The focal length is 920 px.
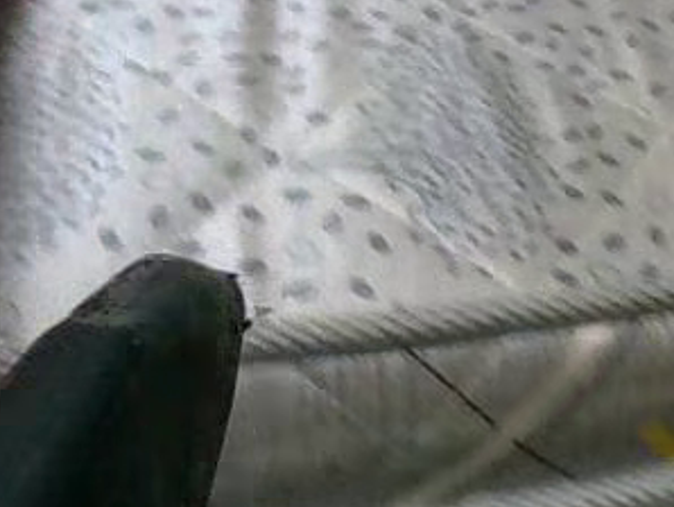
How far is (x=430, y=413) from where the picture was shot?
281mm

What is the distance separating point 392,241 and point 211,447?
205 millimetres

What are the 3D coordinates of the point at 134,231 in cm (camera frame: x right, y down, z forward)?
(-6.0, -0.7, 29.3)

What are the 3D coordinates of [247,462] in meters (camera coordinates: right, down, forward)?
(-0.025, 0.061, 0.277)

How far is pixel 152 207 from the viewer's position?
30.0 cm

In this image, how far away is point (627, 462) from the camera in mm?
309

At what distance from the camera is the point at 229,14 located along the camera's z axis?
35.9cm

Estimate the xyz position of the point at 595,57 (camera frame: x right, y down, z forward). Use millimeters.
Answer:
(104, -79, 360)

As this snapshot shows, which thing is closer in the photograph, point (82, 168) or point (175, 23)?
point (82, 168)

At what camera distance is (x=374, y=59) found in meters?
0.35

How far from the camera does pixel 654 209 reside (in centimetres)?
31.4

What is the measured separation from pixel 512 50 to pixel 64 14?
0.548 feet

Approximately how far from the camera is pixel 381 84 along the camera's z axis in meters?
0.34

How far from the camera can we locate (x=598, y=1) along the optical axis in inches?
15.07

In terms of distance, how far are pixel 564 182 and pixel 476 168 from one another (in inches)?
1.25

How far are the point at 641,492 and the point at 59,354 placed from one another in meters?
0.28

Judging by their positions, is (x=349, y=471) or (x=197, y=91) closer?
(x=349, y=471)

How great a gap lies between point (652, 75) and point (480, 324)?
0.477 feet

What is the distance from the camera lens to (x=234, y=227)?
29.7cm

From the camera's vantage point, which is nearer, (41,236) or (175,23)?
(41,236)

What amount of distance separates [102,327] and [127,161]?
240 mm
